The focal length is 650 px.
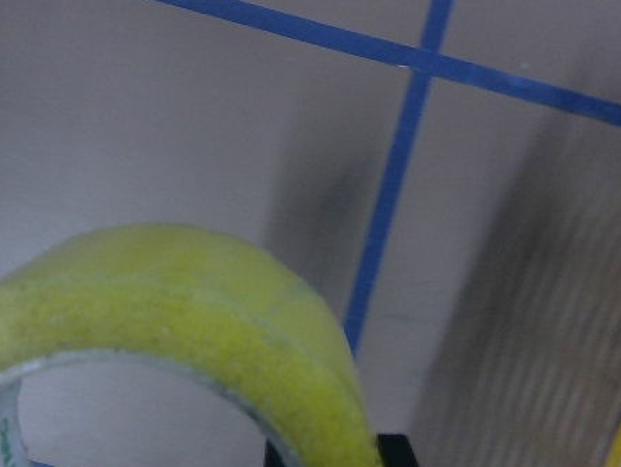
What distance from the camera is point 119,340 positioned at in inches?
4.54

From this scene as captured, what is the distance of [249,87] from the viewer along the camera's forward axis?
0.969 feet

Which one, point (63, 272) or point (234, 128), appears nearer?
point (63, 272)

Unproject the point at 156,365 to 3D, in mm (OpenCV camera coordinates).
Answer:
(-28, 24, 117)

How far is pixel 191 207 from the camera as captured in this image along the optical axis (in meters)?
0.299

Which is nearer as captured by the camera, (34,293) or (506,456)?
(34,293)

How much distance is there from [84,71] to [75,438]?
0.175m

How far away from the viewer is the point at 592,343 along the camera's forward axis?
12.44 inches

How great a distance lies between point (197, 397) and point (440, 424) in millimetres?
119

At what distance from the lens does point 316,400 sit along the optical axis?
12.0 cm

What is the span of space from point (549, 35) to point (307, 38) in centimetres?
11.0

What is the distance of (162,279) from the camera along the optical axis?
117 mm

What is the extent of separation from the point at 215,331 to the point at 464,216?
0.697 feet

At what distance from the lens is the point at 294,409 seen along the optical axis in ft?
0.392

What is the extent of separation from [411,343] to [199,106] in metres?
0.150

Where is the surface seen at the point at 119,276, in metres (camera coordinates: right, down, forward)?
(-0.035, 0.008, 0.116)

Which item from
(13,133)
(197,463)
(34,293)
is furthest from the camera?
(197,463)

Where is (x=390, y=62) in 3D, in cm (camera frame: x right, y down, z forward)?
(3.6, -7.8, 29.7)

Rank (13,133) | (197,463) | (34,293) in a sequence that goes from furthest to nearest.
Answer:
(197,463) > (13,133) > (34,293)

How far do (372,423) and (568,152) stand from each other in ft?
0.519

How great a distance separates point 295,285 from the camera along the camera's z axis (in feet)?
0.535

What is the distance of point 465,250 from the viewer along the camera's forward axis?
30.8 cm

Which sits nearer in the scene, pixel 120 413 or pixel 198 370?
pixel 198 370
